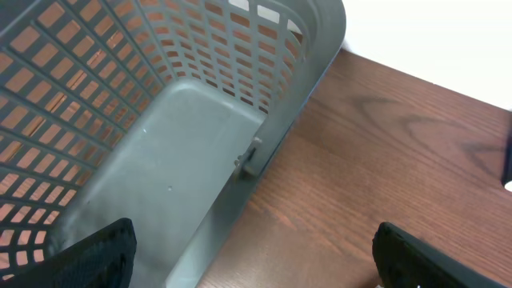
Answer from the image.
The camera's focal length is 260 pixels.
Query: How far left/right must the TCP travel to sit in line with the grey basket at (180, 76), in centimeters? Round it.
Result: 14 centimeters to the left
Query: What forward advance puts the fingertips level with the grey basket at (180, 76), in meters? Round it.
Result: around 0.39 meters
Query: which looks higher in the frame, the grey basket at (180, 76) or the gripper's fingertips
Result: the grey basket at (180, 76)
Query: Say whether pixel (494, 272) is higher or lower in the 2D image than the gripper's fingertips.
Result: lower
